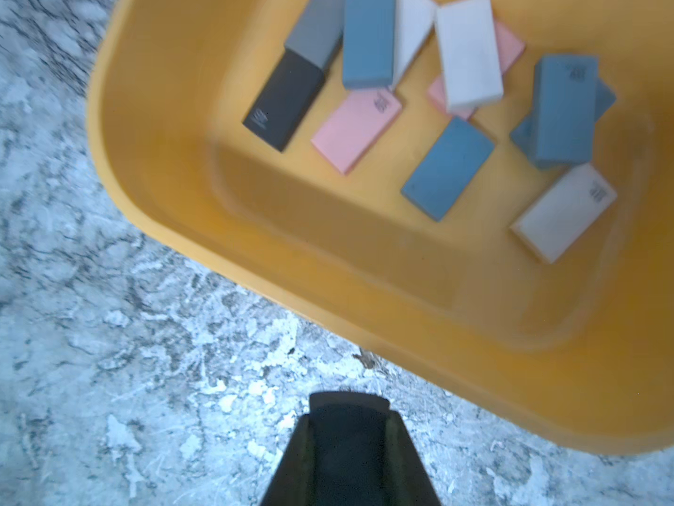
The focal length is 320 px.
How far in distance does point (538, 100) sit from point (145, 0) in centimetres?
17.1

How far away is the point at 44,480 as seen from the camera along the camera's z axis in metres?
0.20

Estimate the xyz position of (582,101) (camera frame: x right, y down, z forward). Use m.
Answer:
(0.113, -0.065, 0.140)

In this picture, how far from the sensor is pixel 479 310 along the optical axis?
16.3 cm

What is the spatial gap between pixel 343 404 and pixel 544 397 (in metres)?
0.08

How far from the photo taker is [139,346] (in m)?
0.19

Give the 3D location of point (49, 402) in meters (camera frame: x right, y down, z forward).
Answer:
(-0.171, 0.083, 0.196)

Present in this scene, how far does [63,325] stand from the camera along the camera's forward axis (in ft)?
0.65

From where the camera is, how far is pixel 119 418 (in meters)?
0.19

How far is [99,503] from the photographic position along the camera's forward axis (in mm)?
190

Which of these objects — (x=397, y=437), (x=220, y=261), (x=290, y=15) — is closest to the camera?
(x=397, y=437)

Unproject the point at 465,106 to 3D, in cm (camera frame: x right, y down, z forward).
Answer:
(6.3, -6.7, 15.2)

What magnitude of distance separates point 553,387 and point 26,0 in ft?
1.17

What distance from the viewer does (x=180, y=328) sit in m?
0.19

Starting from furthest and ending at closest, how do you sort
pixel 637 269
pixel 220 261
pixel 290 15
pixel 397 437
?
pixel 290 15
pixel 637 269
pixel 220 261
pixel 397 437

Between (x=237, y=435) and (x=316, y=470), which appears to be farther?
(x=237, y=435)

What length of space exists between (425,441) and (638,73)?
0.20m

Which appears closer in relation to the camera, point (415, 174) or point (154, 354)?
point (415, 174)

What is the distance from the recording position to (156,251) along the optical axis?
0.19 meters

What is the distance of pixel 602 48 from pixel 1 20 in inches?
13.72

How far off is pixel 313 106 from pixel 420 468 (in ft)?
0.54

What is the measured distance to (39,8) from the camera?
0.679 ft

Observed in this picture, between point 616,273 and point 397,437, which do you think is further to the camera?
point 616,273
